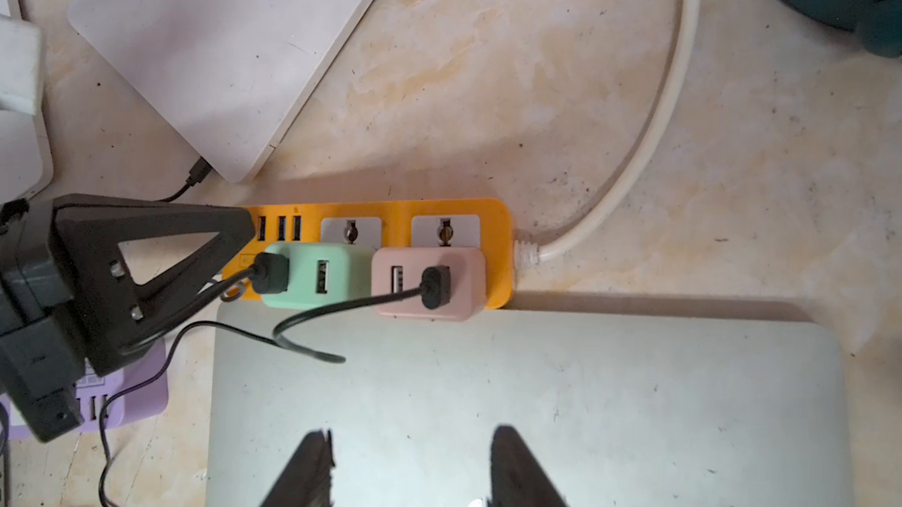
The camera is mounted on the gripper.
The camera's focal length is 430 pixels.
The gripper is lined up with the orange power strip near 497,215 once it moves 0.042 m right and 0.002 m up.
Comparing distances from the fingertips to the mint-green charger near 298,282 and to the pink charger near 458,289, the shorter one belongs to the pink charger.
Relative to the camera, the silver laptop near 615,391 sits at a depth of 0.193 m.
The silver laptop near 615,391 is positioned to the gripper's right.
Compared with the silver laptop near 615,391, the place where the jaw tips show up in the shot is lower.
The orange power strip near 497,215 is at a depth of 0.200 m.
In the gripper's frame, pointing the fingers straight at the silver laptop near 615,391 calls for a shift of 0.094 m right and 0.062 m down.
